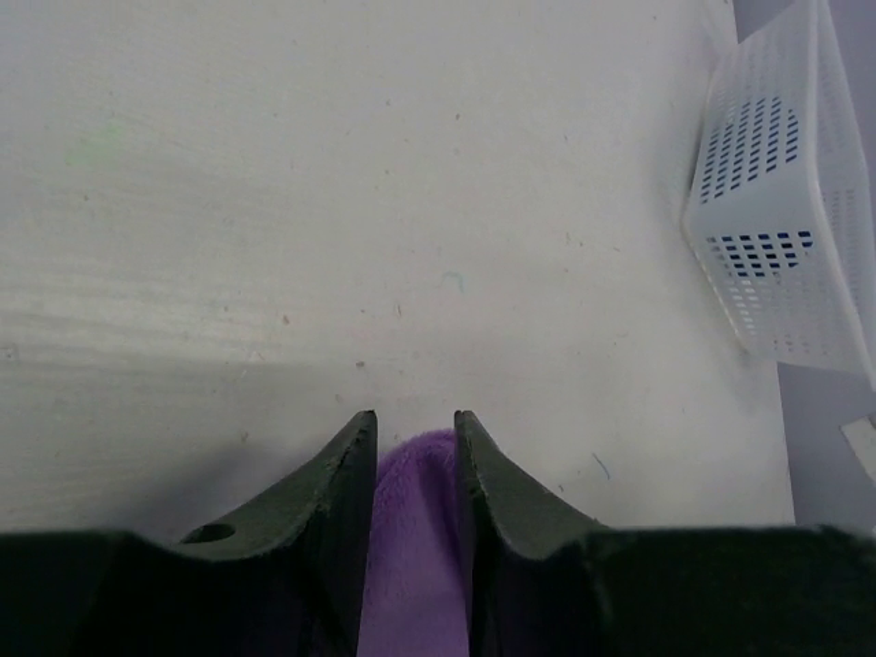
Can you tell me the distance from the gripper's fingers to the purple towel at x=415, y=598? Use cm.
8.1 cm from the fingertips.
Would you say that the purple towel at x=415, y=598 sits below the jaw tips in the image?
Yes.
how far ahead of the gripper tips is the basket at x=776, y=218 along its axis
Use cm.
23.7 cm along the approach axis.
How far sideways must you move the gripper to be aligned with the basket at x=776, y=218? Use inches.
Close to 9.9 in to the right.
